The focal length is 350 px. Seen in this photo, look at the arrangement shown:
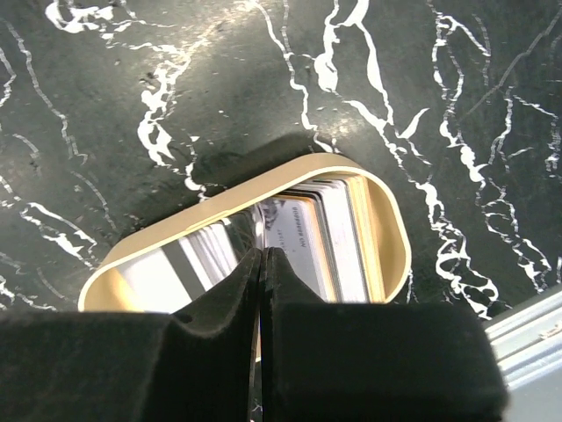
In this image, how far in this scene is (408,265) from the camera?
0.203m

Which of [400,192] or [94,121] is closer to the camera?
[94,121]

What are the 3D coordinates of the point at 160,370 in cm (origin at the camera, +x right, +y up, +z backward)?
(-1.3, -1.7, -3.7)

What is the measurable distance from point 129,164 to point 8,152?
0.066 metres

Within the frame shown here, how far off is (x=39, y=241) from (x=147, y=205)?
72 mm

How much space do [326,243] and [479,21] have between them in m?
0.155

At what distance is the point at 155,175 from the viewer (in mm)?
209

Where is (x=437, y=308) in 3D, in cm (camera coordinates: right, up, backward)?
(1.6, -0.9, -3.5)

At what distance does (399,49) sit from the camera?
197 mm

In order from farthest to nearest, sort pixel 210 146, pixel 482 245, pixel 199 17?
pixel 482 245
pixel 210 146
pixel 199 17

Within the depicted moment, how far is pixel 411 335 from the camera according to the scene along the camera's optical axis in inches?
1.29

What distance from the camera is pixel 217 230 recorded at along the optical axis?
8.05 inches

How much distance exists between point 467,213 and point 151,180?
21.6 cm

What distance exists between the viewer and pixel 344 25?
7.43 inches

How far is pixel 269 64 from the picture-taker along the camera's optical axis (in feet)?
0.631

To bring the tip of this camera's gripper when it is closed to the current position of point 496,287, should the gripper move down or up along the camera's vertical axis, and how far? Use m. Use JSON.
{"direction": "down", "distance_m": 0.043}

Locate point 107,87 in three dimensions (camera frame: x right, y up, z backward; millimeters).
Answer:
(-95, 69, -187)

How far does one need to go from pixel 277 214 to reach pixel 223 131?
0.061 metres

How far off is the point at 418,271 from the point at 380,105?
5.05 inches

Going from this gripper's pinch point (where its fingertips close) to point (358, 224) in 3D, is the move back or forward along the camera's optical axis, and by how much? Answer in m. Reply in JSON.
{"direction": "forward", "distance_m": 0.031}

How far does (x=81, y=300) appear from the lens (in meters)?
0.188

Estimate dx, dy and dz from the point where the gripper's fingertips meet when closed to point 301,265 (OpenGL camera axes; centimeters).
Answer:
(1.9, -1.2, -4.5)

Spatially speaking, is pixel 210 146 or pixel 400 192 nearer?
pixel 210 146

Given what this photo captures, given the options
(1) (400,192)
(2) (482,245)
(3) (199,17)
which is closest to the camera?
(3) (199,17)

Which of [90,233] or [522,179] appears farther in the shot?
[522,179]

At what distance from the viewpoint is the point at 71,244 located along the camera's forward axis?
220mm

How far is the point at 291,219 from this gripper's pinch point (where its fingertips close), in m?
0.039
